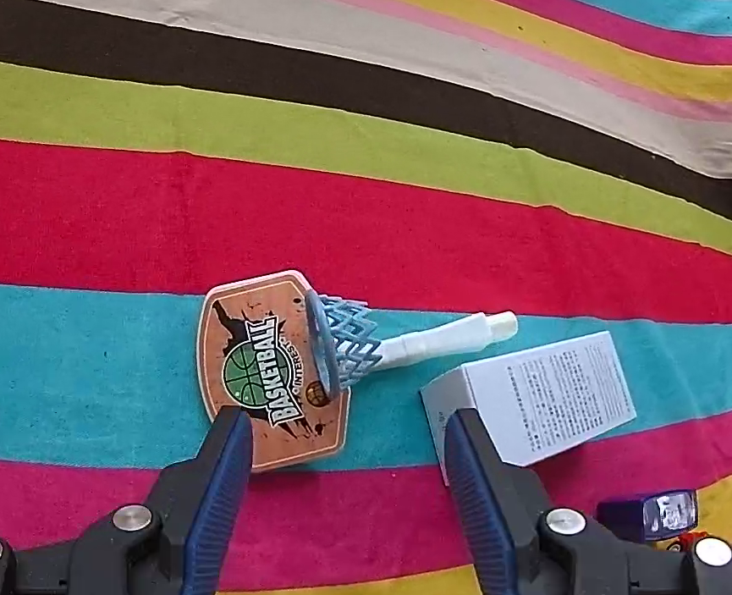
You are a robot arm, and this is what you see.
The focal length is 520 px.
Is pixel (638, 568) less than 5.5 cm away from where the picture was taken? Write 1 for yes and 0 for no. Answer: 0
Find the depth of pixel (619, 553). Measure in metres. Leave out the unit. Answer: 0.068
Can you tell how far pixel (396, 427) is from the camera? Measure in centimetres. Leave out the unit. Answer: 19.8
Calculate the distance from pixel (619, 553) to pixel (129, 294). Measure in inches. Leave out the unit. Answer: 6.8
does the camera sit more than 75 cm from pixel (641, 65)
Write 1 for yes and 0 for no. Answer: 0
